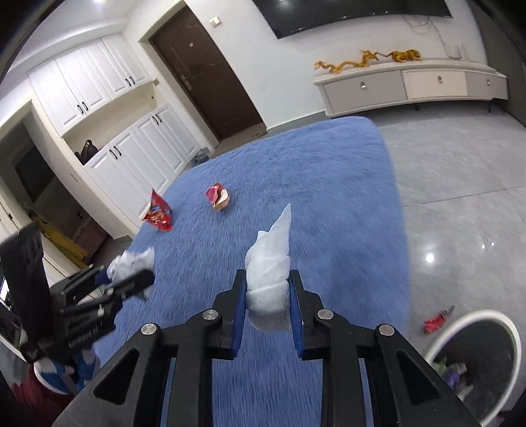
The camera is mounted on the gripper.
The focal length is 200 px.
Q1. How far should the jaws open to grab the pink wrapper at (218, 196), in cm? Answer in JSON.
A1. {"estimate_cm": 3.4}

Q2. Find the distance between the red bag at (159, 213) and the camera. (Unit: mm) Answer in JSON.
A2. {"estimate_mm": 383}

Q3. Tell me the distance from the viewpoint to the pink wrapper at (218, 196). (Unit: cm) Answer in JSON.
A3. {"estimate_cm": 31.3}

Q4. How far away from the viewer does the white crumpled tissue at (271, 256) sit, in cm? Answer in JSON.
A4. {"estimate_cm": 10.8}

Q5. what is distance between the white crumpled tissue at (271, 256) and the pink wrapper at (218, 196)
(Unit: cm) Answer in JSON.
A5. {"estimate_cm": 22.8}

